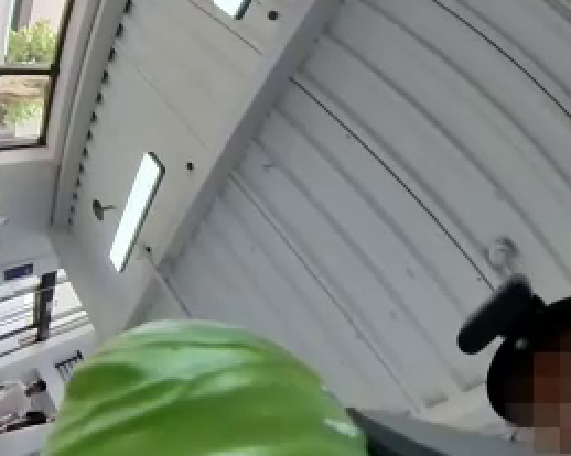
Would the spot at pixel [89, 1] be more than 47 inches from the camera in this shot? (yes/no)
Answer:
Yes
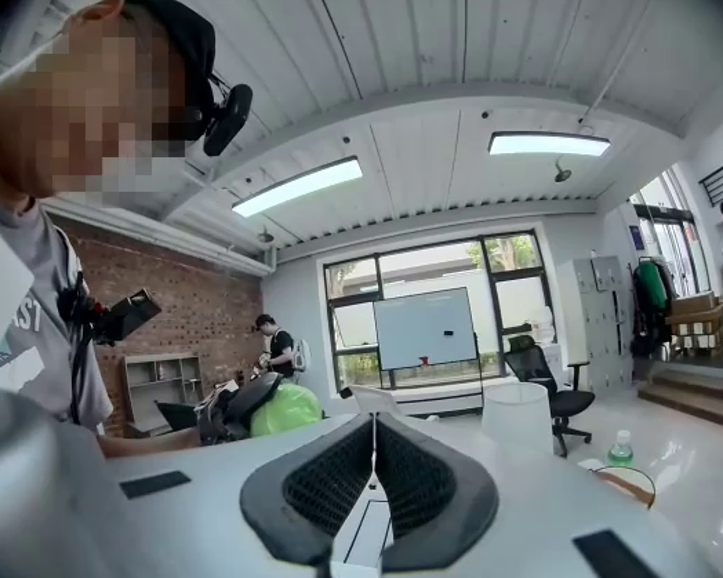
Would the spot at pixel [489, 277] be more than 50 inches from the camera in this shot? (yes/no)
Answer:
Yes
